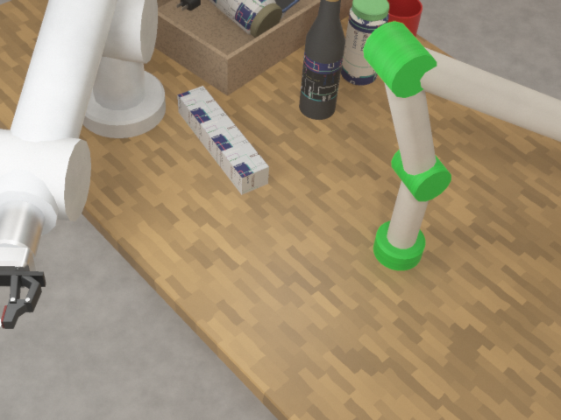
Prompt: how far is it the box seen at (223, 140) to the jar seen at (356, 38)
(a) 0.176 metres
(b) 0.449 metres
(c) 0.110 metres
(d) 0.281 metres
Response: d

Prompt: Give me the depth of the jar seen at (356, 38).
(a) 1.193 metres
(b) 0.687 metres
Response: a

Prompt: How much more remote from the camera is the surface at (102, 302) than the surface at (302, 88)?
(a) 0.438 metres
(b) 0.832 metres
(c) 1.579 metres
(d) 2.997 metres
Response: b

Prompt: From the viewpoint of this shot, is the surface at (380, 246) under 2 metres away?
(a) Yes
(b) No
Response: a

